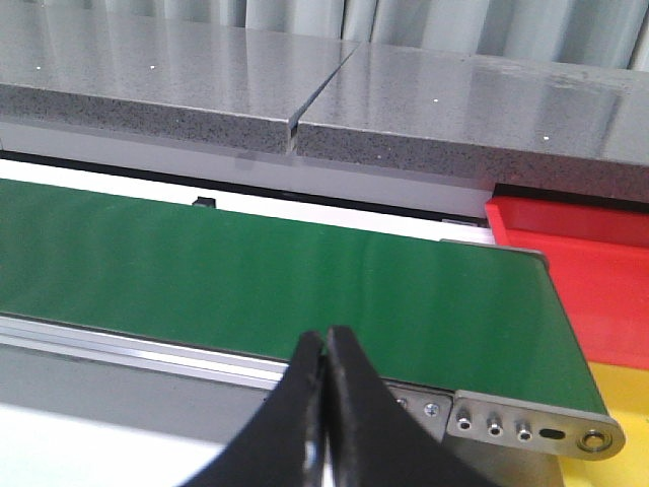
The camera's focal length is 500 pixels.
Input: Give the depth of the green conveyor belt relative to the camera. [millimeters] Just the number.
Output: 297
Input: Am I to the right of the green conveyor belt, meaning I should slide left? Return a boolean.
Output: false
